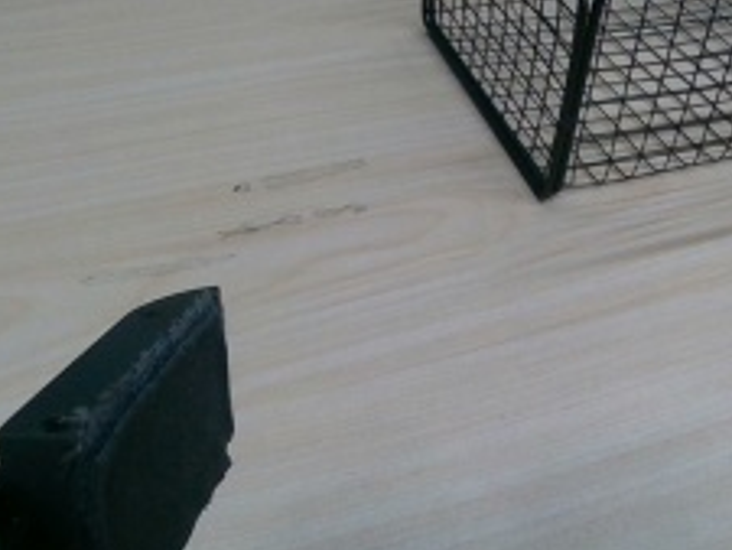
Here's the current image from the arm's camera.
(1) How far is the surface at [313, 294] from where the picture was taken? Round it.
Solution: 9 in.
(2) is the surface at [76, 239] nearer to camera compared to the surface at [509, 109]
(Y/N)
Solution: Y.
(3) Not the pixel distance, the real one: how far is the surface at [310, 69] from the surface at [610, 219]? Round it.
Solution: 6 in.
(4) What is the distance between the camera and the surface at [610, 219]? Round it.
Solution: 10 in.
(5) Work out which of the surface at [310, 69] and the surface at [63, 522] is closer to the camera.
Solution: The surface at [63, 522].
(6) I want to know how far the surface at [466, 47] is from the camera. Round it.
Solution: 13 in.
